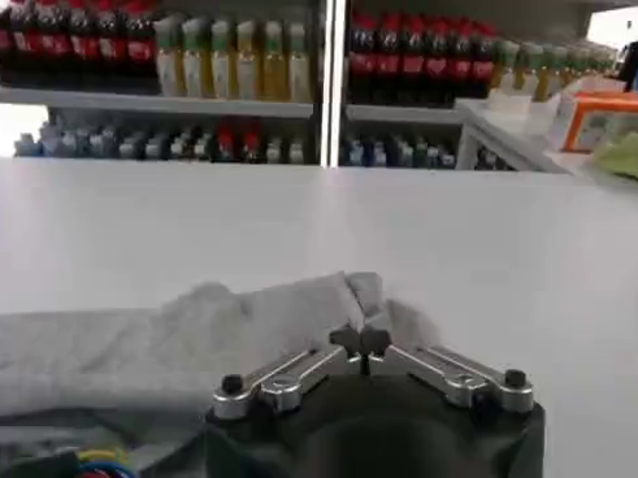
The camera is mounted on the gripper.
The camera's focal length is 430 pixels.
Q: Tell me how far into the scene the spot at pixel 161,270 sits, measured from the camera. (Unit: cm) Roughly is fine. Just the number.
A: 34
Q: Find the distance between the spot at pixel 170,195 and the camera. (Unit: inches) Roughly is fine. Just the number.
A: 19
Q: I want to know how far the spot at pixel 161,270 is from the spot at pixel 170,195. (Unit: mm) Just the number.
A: 152
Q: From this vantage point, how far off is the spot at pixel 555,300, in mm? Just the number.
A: 323
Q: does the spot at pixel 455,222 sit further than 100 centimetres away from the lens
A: No
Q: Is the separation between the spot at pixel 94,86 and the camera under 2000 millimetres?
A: Yes
